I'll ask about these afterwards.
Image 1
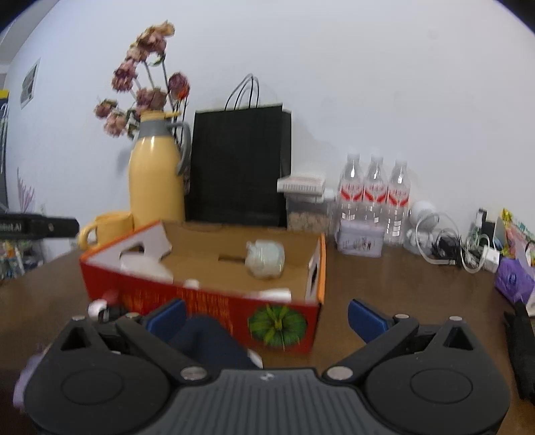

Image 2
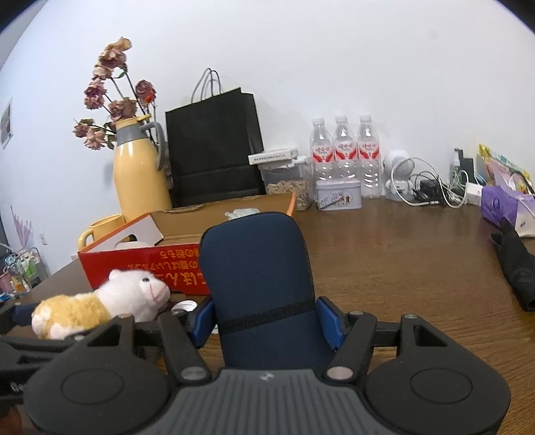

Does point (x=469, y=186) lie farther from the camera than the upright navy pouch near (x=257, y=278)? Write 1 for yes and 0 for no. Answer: 1
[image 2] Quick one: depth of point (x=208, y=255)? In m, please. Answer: 0.135m.
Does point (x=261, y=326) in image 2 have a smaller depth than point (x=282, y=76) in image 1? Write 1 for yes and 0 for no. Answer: 1
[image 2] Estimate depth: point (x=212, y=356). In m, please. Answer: 0.196m.
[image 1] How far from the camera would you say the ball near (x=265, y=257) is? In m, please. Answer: 0.385m.
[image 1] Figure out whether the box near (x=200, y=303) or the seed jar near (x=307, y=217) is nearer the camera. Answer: The box.
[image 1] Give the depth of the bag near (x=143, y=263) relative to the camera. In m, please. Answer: 0.333m.
